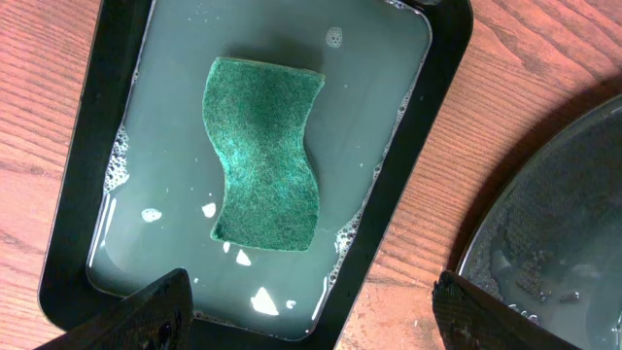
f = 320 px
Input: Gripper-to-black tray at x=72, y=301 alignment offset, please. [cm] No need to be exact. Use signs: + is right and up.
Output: -16, -10
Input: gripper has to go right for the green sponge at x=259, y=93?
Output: No.
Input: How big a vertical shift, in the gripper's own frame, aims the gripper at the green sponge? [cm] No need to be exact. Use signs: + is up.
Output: 4
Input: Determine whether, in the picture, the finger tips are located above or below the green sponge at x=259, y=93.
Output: Below.
